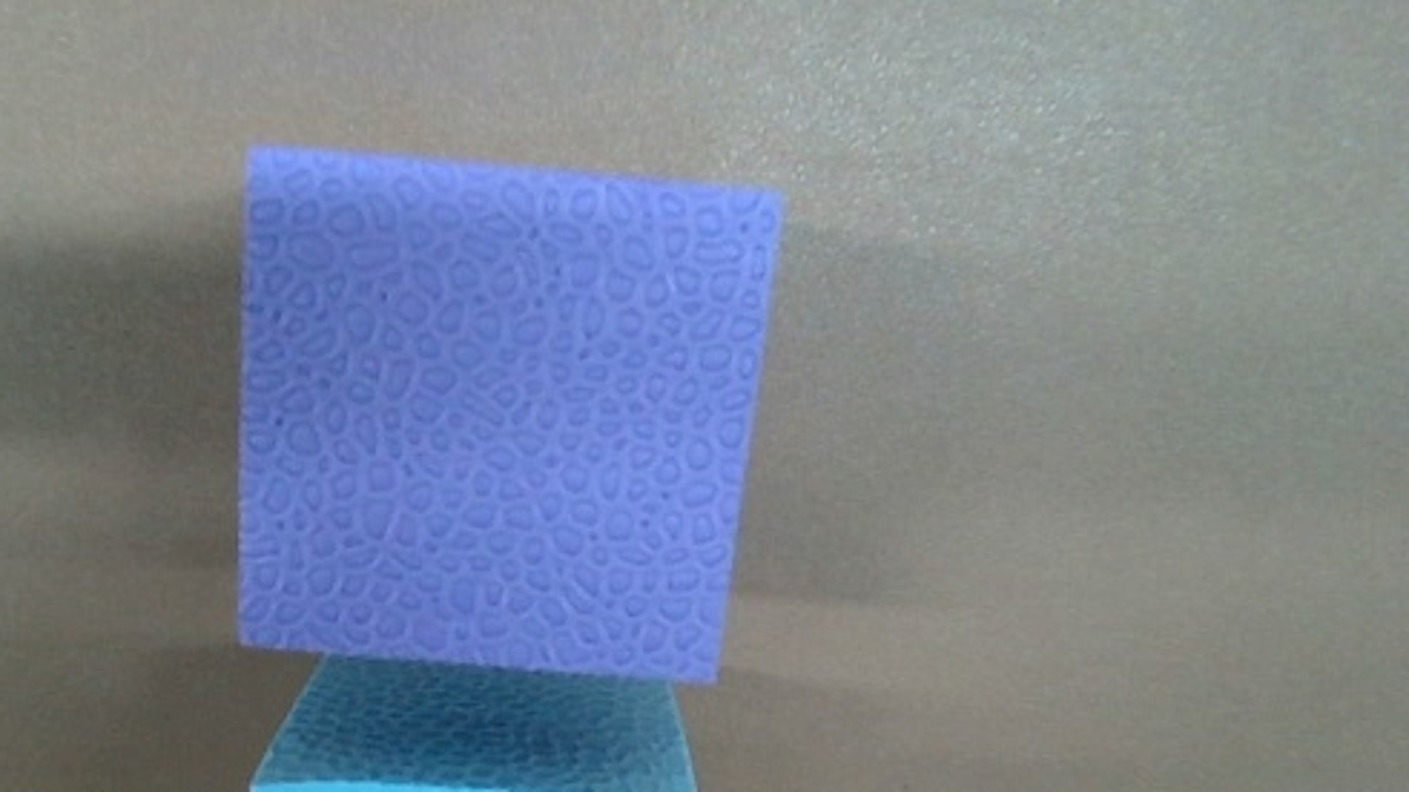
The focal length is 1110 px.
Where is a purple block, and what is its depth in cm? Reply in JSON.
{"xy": [500, 360], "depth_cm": 11.6}
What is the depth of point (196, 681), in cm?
19.6
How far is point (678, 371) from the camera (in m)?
0.12
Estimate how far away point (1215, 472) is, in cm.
18.3
